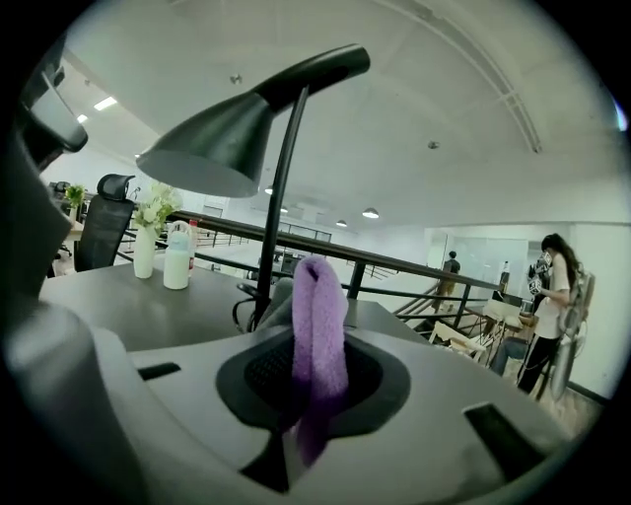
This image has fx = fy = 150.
Give me the depth of pixel <255, 129>. 0.13 m
How much distance separates the camera from pixel <417, 134>? 2.31 m
Looking at this photo, is pixel <413, 227> or pixel <429, 172> farther from where the picture was taken? pixel <413, 227>
Determine the distance from pixel <413, 227> to pixel <263, 113>. 5.44 m
please estimate depth for pixel <263, 113> 0.13 m
In three-dimensional space, how far apart are pixel <448, 186> and pixel <429, 172>? 0.71 m
quick q: pixel <448, 186> farther from cam than pixel <358, 183>? Answer yes or no. no
